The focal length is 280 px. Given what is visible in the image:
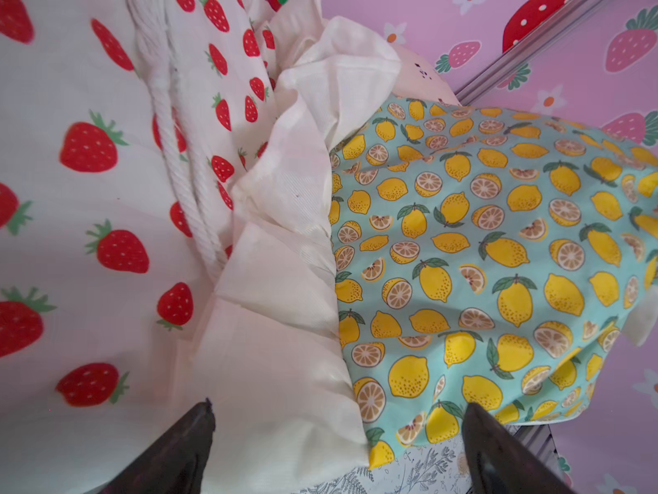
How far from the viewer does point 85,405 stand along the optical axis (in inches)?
3.70

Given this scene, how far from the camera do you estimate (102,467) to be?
0.303 feet

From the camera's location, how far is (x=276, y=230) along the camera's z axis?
0.595ft

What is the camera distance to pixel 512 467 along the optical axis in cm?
6.3

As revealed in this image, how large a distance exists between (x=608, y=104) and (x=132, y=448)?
0.780 m

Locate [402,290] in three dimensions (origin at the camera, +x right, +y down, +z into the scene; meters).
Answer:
(0.054, 0.030, 0.198)

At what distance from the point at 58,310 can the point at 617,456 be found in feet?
2.766

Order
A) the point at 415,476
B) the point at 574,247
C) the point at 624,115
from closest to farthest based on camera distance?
the point at 574,247, the point at 415,476, the point at 624,115

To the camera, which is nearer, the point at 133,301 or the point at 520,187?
the point at 133,301

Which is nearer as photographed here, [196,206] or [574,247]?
[196,206]

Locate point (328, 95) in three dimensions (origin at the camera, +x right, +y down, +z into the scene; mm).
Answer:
(0, -127, 251)

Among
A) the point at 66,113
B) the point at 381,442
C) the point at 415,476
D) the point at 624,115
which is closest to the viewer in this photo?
the point at 66,113

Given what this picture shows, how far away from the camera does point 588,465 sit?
528mm

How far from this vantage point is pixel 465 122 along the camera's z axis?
29.2 cm

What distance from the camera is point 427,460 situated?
13.74 inches

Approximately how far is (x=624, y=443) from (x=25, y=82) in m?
0.869

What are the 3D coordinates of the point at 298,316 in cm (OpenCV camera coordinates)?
(-1.6, 3.7, 15.3)

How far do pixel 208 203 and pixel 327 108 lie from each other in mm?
154

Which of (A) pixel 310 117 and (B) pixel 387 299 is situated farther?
(A) pixel 310 117

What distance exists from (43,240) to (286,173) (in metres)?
0.127

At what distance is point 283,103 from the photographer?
24.0 cm

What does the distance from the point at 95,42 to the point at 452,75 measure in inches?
28.16

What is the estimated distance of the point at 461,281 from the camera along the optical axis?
0.188 meters
